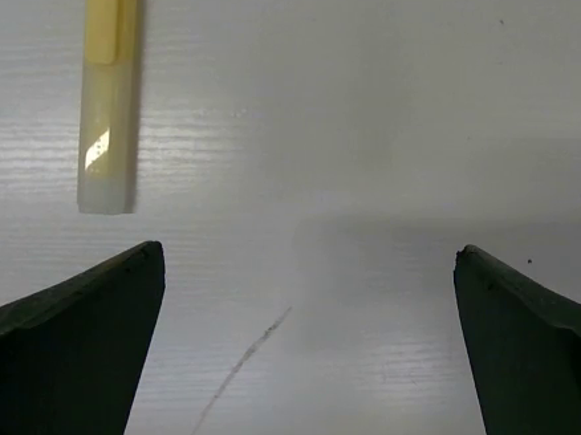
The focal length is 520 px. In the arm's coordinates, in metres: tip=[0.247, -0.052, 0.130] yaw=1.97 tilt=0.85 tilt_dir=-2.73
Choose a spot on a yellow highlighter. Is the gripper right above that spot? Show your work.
Yellow highlighter: at (108, 133)
Where the gripper would land: (322, 221)
Gap right in the picture ≈ -0.105 m
Gap up in the picture ≈ 0.044 m
Picture right, in the arm's axes = (cos(yaw), sin(yaw)) = (cos(1.97), sin(1.97)) = (-0.389, 0.921)
Picture up, in the arm's axes = (-sin(yaw), cos(yaw)) = (-0.921, -0.389)
Move = gap right × picture right + gap up × picture up = -0.105 × (-0.389, 0.921) + 0.044 × (-0.921, -0.389) = (0.000, -0.114) m
New position = tip + move = (0.247, -0.052) + (0.000, -0.114) = (0.247, -0.166) m
Distance to move = √(0.000² + (-0.114)²) = 0.114 m
Lined up (within 0.02 m)? 0.114 ≥ 0.02, so no
